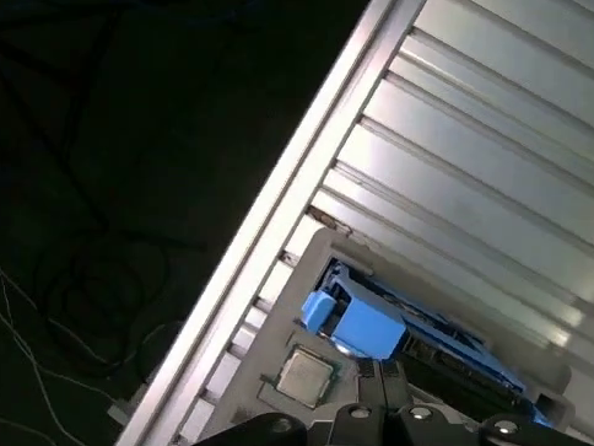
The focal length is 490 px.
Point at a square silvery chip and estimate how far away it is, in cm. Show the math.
Location: (303, 375)
Edge pixels: (294, 398), (317, 356)
Span in pixels = √((317 - 294)² + (398 - 356)²) = 48 px
Physical span ≈ 3.4 cm
Distance = focal length × physical span / span in pixels = 490 × 3.4 / 48 = 34.7 cm
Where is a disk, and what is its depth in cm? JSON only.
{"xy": [371, 326], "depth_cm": 20.8}
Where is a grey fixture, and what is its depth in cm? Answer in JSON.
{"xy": [259, 382], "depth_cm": 34.6}
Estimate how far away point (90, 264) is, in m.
1.197
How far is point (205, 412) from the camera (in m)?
0.360
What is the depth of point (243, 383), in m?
0.353
